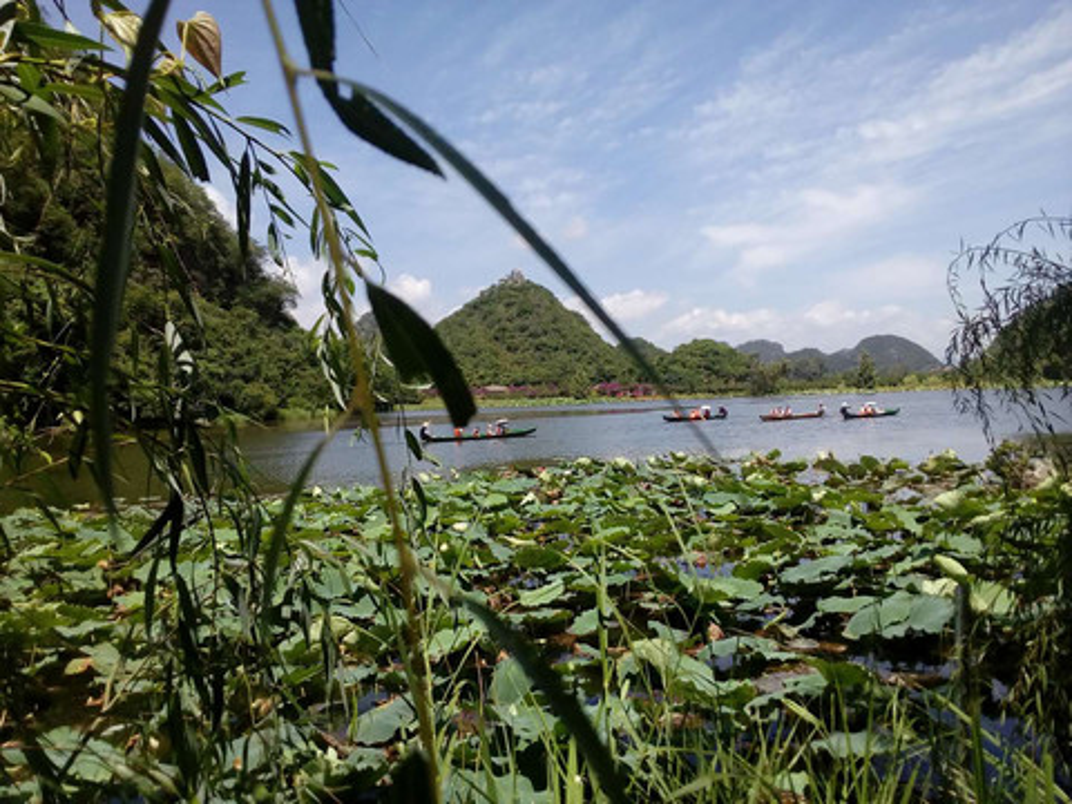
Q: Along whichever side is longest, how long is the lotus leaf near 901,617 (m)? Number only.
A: 0.48
